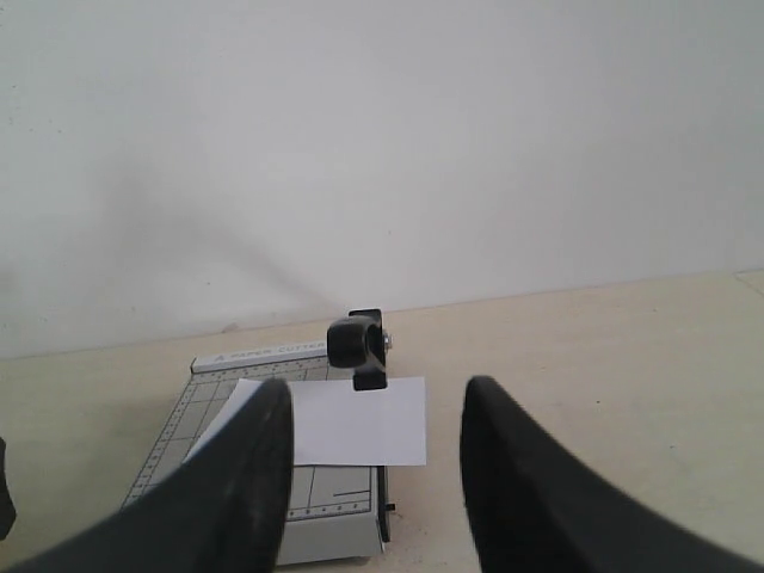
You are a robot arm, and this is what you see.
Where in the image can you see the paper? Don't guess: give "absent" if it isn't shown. column 352, row 424
